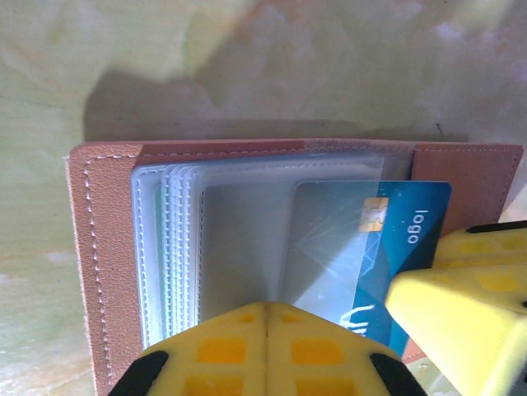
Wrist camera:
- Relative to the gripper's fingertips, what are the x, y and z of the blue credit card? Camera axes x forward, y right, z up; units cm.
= (0.6, 4.1, 2.2)
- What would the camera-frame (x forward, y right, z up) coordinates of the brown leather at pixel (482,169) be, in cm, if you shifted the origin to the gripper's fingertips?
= (3.3, 8.6, 4.1)
